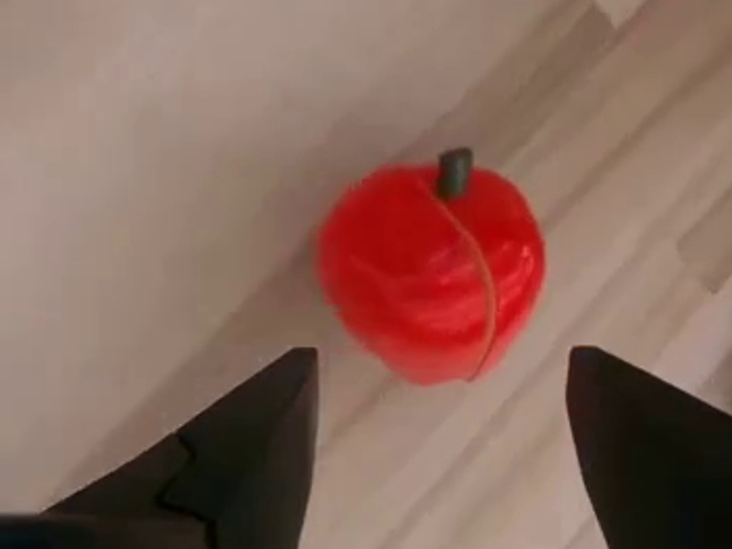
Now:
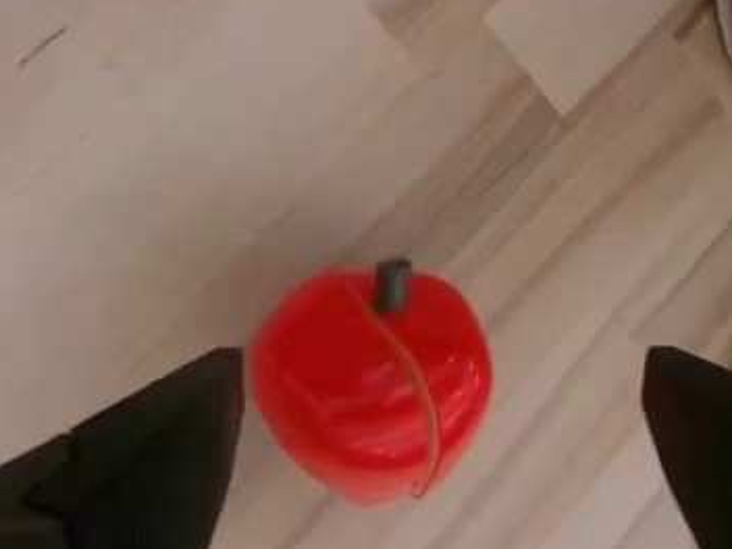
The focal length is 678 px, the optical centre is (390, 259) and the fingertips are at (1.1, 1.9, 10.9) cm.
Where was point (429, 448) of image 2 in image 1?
[486, 326]
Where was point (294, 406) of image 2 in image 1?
[361, 287]
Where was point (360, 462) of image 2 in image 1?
[423, 337]
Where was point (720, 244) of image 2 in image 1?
out of view
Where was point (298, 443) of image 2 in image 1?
[363, 323]
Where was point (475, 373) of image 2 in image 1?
[528, 259]
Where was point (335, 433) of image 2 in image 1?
[401, 307]
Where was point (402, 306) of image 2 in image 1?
[463, 193]
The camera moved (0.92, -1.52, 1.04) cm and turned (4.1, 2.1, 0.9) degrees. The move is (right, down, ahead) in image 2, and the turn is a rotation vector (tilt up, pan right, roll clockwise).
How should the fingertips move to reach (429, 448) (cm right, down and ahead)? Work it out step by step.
Same point in image 1: (486, 326)
Lens distortion: small
Without the rotation = (486, 326) rotated by (-4.1, -2.1, -0.9) degrees = (463, 374)
Shift in y = 374 - 448 = -74 px
Pixels from centre = 374 - 259 = 115 px
Depth = (focal length · move down - pixels from centre · move ahead) / shift = (678 · (-1.52) - 115 · 1.04) / (-74) = (-1030.56 - 119.6) / (-74) = -1150.16 / (-74) = 15.5 cm
Right of the camera = (x - centre x) · depth / focal length = (429 - 390) · 15.5 / 678 = 0.9 cm
Down from the camera = (y - centre y) · depth / focal length = (448 - 259) · 15.5 / 678 = 4.3 cm
Offset = (right, down, depth) - fingertips = (0.9, 4.3, 15.5) - (1.1, 1.9, 10.9) = (-0.2, 2.4, 4.6) cm
If I closed now, would that point be between the fingertips? no
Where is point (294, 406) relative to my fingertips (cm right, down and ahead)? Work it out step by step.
Same point in image 1: (361, 287)
Lens distortion: small
Without the rotation = (361, 287) rotated by (-4.1, -2.1, -0.9) degrees = (337, 337)
Shift in y = 337 - 406 = -69 px
Pixels from centre = 337 - 259 = 78 px
Depth = (focal length · move down - pixels from centre · move ahead) / shift = (678 · (-1.52) - 78 · 1.04) / (-69) = (-1030.56 - 81.12) / (-69) = -1111.68 / (-69) = 16.1 cm
Right of the camera = (x - centre x) · depth / focal length = (294 - 390) · 16.1 / 678 = -2.3 cm
Down from the camera = (y - centre y) · depth / focal length = (406 - 259) · 16.1 / 678 = 3.5 cm
Offset = (right, down, depth) - fingertips = (-2.3, 3.5, 16.1) - (1.1, 1.9, 10.9) = (-3.4, 1.6, 5.2) cm
If I closed now, would that point be between the fingertips? no
